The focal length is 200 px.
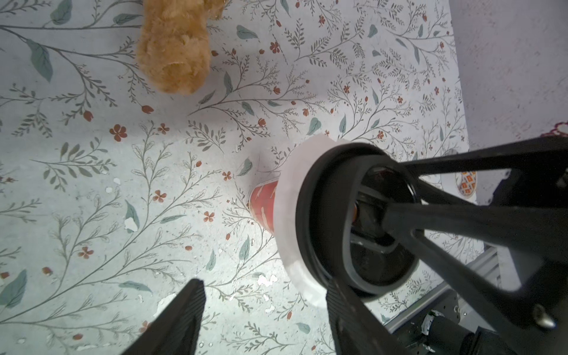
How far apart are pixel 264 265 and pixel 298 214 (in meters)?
0.20

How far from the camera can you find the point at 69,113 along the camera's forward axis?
20.8cm

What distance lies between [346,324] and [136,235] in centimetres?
24.1

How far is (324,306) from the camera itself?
0.397ft

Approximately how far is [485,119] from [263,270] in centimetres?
65.8

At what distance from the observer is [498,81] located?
18.79 inches

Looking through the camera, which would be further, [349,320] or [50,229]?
[50,229]

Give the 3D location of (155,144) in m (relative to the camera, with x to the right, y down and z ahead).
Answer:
(-0.136, -0.035, 0.236)

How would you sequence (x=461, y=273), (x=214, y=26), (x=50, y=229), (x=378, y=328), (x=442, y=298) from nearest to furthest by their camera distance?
(x=378, y=328) → (x=461, y=273) → (x=50, y=229) → (x=214, y=26) → (x=442, y=298)

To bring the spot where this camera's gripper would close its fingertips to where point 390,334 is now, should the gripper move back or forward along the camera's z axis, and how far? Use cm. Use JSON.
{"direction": "back", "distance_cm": 3.4}

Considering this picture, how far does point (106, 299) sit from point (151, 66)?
23.4 centimetres

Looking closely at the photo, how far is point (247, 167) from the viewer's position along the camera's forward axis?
27.5cm

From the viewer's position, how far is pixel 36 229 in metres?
0.20

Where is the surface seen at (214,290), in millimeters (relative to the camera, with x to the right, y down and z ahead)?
(-72, 139, 257)

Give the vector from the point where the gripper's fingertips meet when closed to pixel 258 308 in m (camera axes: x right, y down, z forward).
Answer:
(-0.017, 0.123, 0.182)

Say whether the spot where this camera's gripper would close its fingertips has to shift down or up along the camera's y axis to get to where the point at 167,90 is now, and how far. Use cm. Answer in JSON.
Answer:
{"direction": "up", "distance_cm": 13.1}

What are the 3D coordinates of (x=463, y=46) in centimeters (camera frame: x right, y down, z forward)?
(50.1, -31.4, 51.3)

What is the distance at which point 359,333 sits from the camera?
6.3cm

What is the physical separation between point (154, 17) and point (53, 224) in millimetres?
217

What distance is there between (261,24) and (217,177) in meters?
0.22

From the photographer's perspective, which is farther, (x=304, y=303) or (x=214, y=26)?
(x=304, y=303)

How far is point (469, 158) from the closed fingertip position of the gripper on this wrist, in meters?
0.14

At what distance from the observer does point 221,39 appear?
26.6 cm

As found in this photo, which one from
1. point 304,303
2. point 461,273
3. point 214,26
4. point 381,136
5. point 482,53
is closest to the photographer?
point 461,273

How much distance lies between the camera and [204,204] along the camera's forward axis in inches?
10.02

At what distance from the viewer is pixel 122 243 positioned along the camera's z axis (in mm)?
222

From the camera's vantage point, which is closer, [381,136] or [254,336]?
[254,336]
